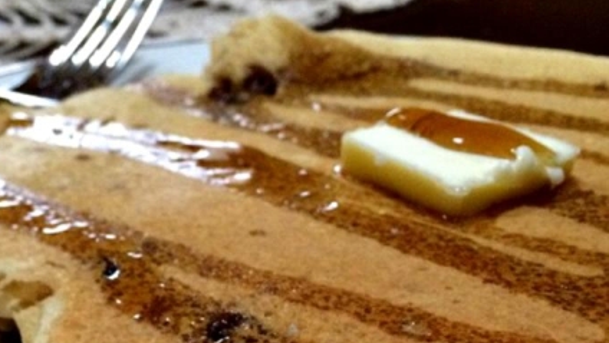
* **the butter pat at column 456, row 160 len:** 4.3 centimetres
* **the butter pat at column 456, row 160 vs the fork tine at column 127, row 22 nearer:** the butter pat
